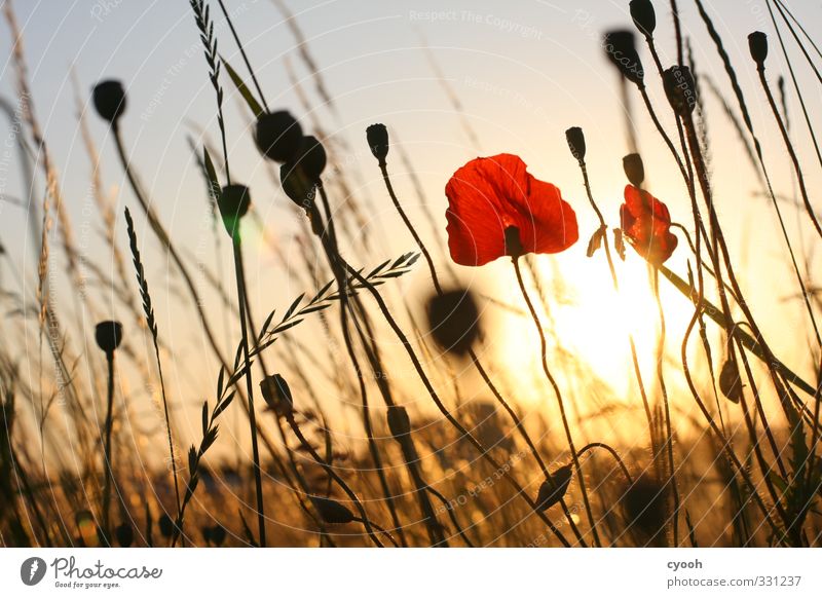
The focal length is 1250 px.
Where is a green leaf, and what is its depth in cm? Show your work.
Pixel: (244, 89)
Edge pixels: (221, 57), (261, 115)
Span in the image = √((261 - 221)² + (115 - 57)²) = 70 px
Real span ≈ 3.6 cm
Distance = focal length × real span / span in the image = 1250 × 3.6 / 70 = 64.3 cm
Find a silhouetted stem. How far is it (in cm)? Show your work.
Pixel: (250, 383)
Edge pixels: (237, 238), (265, 544)
Span in the image = √((265 - 237)² + (544 - 238)²) = 307 px
Real span ≈ 15.7 cm
Distance = focal length × real span / span in the image = 1250 × 15.7 / 307 = 63.9 cm
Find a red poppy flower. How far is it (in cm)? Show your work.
Pixel: (502, 210)
Edge pixels: (448, 204), (575, 220)
Span in the image = √((575 - 448)² + (220 - 204)²) = 128 px
Real span ≈ 6.5 cm
Distance = focal length × real span / span in the image = 1250 × 6.5 / 128 = 63.5 cm
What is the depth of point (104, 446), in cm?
71.7
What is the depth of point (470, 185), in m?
0.63
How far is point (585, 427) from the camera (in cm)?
68.2
